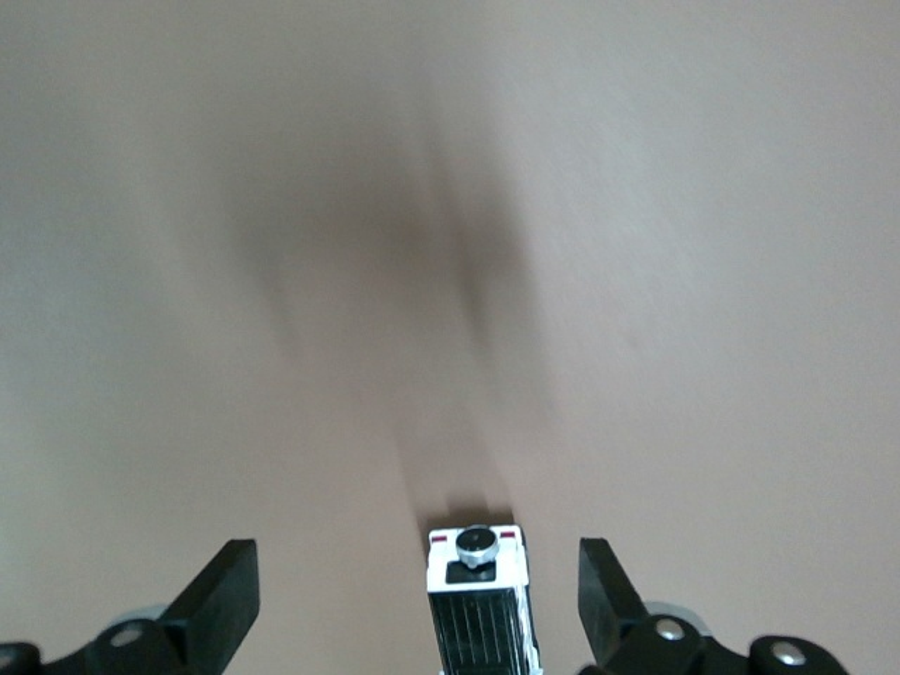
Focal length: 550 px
[request] Does this frame include the jeep? Yes or no?
[reply] Yes.
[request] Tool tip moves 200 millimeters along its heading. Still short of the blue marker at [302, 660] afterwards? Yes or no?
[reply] Not visible.
